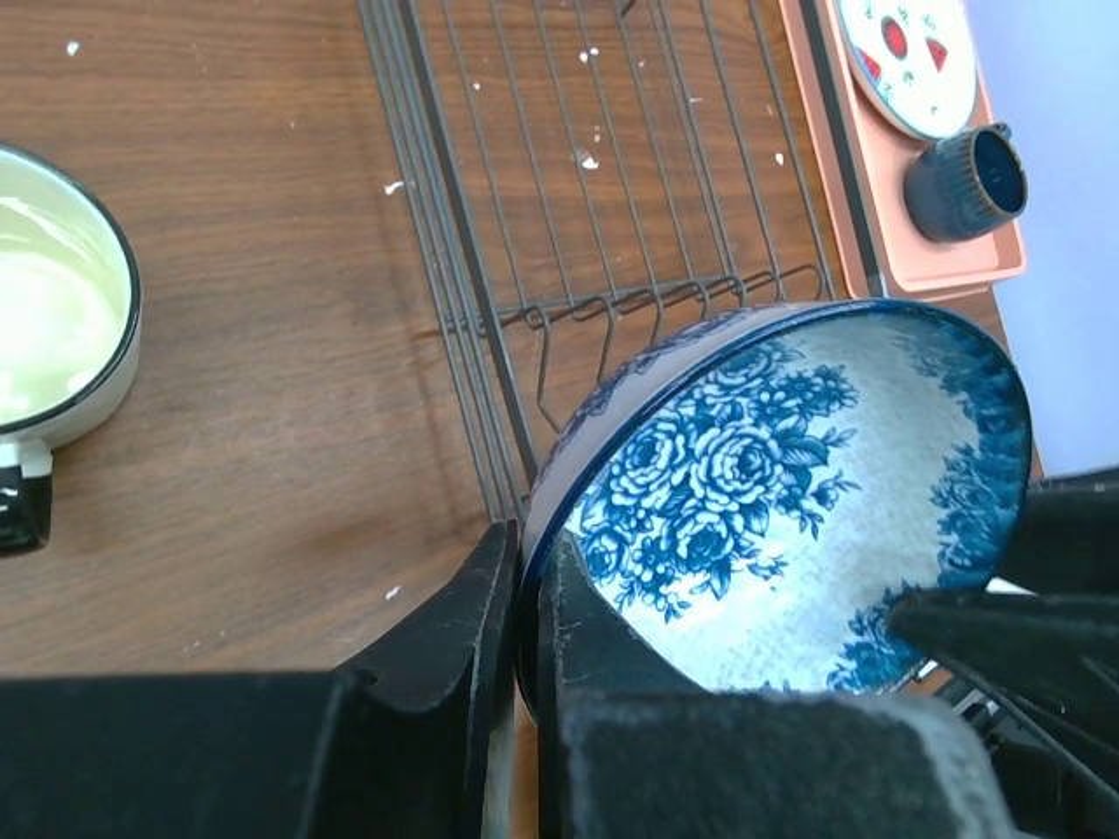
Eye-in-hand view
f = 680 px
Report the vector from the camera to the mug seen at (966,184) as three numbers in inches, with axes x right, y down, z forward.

12.2, -7.4, 20.8

